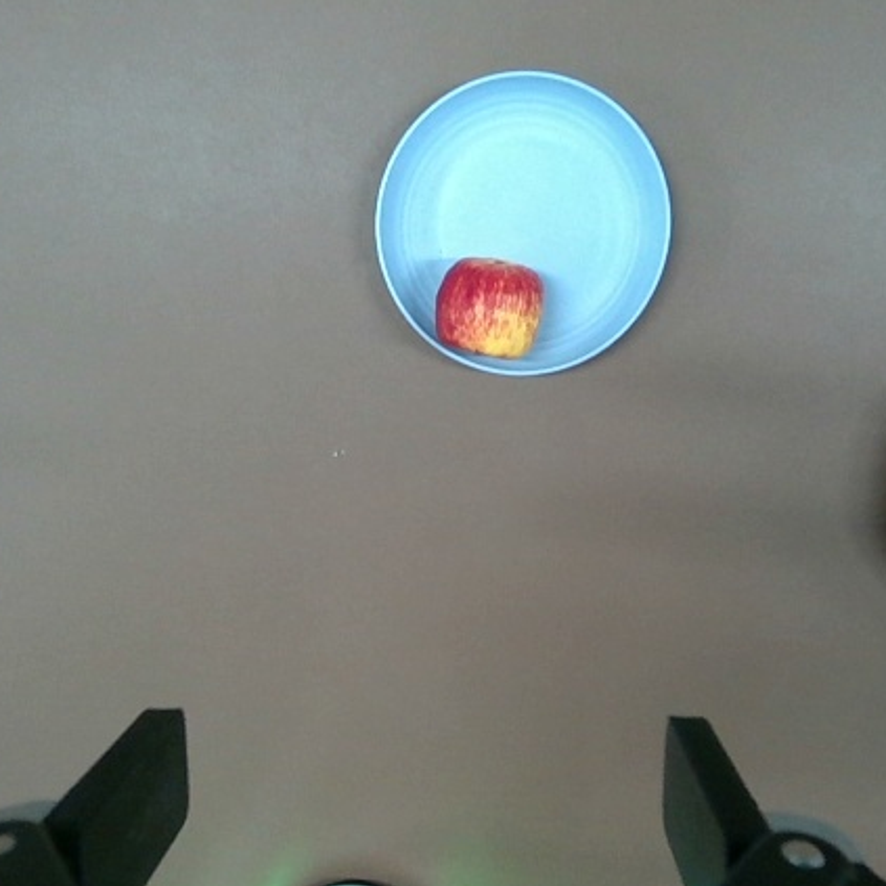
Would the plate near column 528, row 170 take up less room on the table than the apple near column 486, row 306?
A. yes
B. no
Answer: B
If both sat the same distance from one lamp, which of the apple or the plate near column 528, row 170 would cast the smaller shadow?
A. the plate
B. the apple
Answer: B
